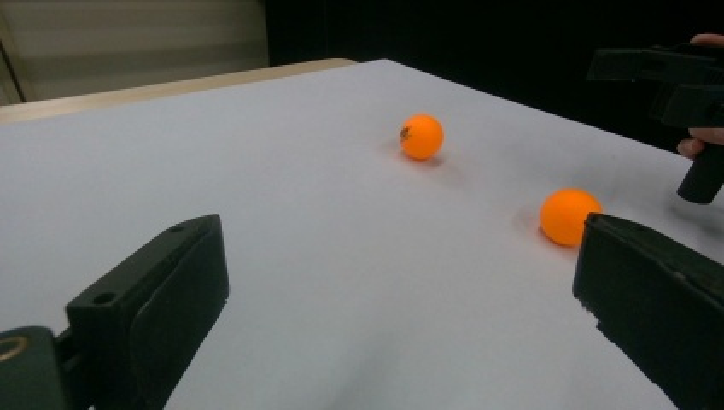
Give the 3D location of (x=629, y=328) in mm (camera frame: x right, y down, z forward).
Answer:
(50, 23, 68)

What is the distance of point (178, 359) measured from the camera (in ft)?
0.21

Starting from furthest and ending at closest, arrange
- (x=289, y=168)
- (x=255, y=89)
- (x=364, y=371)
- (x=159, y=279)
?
(x=255, y=89), (x=289, y=168), (x=364, y=371), (x=159, y=279)

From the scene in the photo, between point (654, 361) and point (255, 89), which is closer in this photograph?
point (654, 361)

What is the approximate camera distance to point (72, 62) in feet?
3.78

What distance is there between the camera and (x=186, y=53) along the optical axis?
54.29 inches

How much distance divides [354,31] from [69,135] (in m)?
0.95

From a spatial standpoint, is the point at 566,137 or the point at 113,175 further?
the point at 566,137

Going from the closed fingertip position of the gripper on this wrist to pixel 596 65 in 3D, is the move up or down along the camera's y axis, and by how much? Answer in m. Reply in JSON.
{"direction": "up", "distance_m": 0.117}

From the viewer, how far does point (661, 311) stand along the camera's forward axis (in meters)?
0.06

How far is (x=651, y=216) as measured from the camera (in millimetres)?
319

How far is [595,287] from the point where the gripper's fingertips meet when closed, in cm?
5.4

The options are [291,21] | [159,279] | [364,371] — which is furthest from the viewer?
[291,21]

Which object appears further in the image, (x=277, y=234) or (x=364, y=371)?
(x=277, y=234)

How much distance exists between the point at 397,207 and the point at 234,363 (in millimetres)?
157

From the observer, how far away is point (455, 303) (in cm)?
20.7

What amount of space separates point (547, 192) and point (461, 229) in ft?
0.38

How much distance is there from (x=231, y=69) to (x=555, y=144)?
4.692 feet

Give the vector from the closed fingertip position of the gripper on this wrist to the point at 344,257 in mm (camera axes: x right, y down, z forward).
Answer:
(-21, 25, 112)

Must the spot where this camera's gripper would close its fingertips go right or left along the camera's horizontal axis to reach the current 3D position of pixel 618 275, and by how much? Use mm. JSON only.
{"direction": "right", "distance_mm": 38}

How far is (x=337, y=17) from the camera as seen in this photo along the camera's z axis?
1.12 m

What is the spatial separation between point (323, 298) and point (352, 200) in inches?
3.74

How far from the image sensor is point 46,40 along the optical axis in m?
1.08

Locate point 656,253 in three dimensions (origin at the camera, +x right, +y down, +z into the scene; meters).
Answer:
(0.050, 0.008, 0.062)

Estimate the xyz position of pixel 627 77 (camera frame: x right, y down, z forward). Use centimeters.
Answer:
(21.3, -10.1, 29.2)

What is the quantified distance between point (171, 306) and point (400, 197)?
23.5 centimetres

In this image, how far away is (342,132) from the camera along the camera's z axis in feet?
1.23
